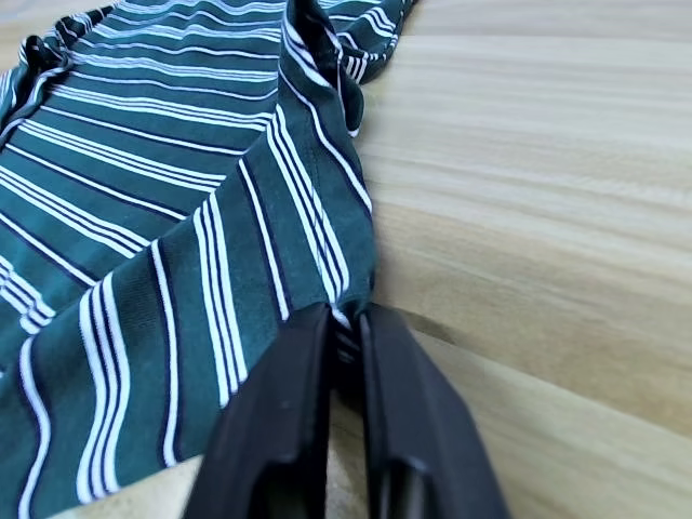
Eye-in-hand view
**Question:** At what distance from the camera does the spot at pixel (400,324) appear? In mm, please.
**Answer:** approx. 82 mm

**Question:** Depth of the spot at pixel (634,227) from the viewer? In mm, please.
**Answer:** approx. 103 mm

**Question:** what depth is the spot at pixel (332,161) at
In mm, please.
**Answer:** approx. 129 mm

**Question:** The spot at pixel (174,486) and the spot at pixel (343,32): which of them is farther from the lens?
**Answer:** the spot at pixel (343,32)

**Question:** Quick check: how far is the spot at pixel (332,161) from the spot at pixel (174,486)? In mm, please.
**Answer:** approx. 124 mm

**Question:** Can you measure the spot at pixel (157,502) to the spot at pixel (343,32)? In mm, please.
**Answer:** approx. 210 mm

